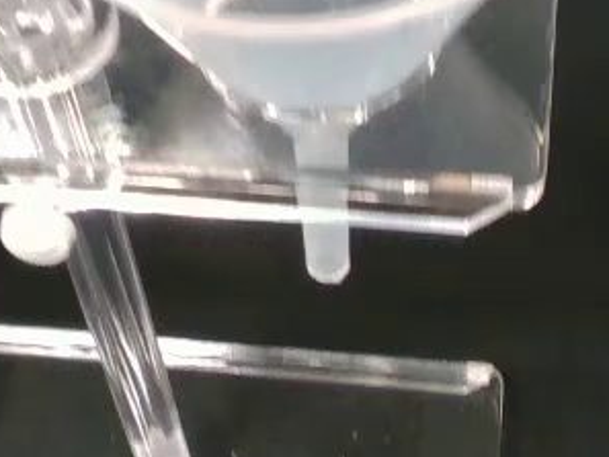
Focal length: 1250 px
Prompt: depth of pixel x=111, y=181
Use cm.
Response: 21.7 cm

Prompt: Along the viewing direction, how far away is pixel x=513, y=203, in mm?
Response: 203 mm

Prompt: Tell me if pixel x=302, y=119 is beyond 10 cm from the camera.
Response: yep

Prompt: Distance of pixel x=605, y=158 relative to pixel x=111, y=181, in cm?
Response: 27.8 cm

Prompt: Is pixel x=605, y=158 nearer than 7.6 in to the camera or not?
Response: nope

